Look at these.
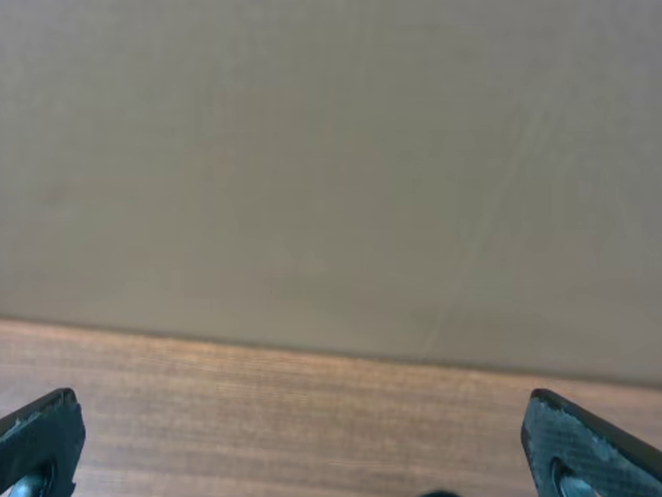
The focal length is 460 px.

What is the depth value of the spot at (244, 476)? 10.0 inches
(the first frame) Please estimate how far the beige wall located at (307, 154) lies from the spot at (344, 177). 0.9 inches
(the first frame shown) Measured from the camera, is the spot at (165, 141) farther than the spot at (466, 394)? No
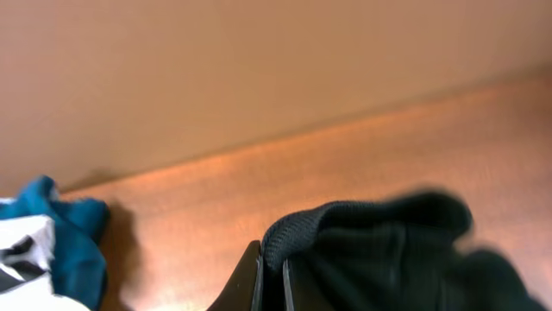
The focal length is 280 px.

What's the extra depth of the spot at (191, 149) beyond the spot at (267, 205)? 2.7 inches
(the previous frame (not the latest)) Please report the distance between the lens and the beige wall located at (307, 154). 9.2 inches
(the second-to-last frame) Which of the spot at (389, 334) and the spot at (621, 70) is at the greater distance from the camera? The spot at (389, 334)
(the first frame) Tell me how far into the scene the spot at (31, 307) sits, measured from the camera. 12.5 inches
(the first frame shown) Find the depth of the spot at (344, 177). 9.6 inches
